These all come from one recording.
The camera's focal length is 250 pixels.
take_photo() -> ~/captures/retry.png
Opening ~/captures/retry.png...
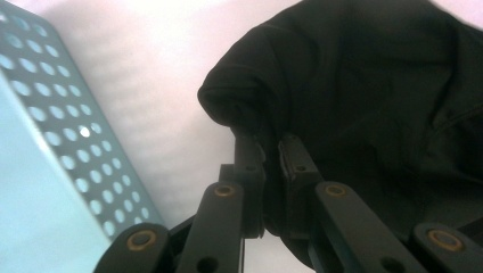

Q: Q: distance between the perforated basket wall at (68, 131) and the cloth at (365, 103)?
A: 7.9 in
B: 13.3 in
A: A
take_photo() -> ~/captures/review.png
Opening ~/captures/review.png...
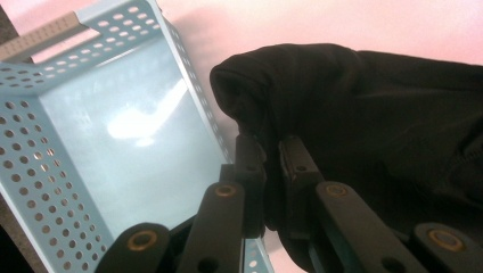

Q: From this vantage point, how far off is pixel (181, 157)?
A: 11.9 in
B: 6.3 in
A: A
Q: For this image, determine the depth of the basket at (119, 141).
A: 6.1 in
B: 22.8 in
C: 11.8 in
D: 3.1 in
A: C
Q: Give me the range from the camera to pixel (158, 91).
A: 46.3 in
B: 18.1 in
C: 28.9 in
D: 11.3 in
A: D
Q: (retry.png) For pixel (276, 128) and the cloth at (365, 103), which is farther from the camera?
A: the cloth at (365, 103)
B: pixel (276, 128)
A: A
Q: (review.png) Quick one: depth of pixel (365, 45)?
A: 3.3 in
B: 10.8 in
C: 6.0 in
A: B
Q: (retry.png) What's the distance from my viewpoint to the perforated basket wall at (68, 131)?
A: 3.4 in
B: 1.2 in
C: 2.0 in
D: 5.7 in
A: D
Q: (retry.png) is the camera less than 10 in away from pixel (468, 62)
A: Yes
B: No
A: A
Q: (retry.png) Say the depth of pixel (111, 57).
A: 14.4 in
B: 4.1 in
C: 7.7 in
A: C
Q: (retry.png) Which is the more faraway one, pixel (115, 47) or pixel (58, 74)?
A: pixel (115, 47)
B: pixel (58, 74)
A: A
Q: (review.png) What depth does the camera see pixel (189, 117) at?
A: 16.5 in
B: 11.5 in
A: B
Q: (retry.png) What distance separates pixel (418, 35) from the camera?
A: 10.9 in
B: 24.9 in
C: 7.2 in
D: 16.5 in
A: C
